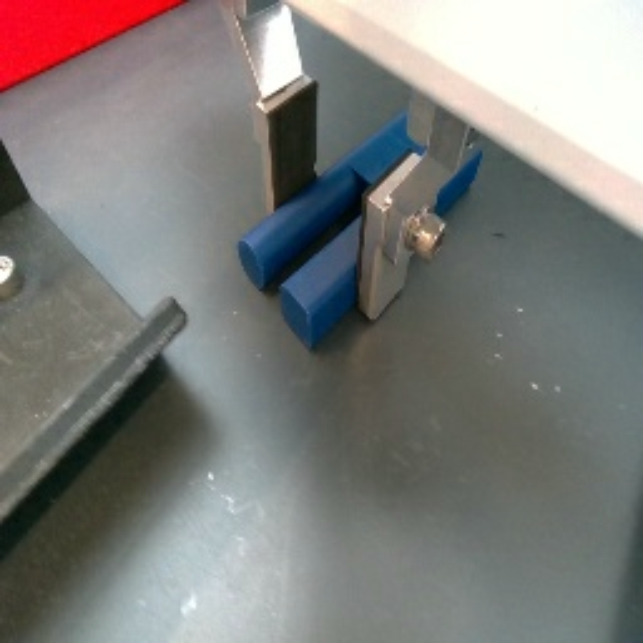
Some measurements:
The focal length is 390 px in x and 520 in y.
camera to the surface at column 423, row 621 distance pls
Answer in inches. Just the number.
3.8

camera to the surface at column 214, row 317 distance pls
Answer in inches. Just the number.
5.4

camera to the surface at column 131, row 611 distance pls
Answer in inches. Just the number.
3.8

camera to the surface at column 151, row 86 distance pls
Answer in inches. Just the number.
7.9

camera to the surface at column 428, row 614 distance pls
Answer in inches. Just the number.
3.9

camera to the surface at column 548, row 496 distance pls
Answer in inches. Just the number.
4.4

